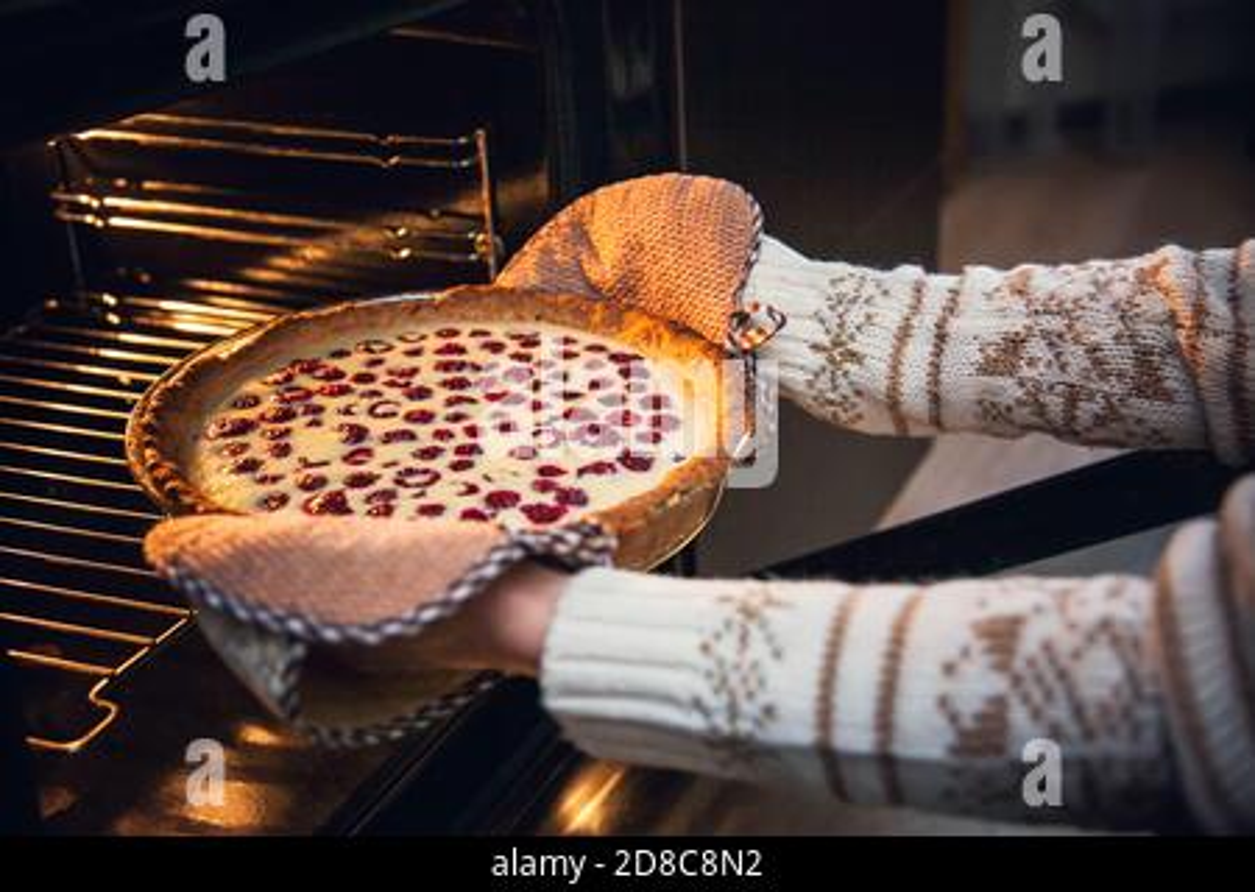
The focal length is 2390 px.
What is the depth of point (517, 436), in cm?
112.6
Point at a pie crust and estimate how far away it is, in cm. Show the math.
Position in the image: (467, 305)
Endpoints: (160, 383), (740, 416)
Size in pixels = √((740 - 160)² + (416 - 383)²) = 581 px
True size ≈ 27.5 cm
Depth = focal length · true size / size in pixels = 2390 · 27.5 / 581 = 113.1 cm
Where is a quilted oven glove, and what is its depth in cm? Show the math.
Position in the image: (347, 606)
Endpoints: (196, 606), (609, 561)
Size in pixels = √((609 - 196)² + (606 - 561)²) = 415 px
True size ≈ 15.3 cm
Depth = focal length · true size / size in pixels = 2390 · 15.3 / 415 = 88.1 cm
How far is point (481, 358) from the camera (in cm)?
118.7
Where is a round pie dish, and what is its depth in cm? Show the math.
Position in the image: (411, 333)
Endpoints: (138, 405), (740, 416)
Size in pixels = √((740 - 138)² + (416 - 405)²) = 602 px
True size ≈ 28.7 cm
Depth = focal length · true size / size in pixels = 2390 · 28.7 / 602 = 113.9 cm
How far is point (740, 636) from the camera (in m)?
0.89
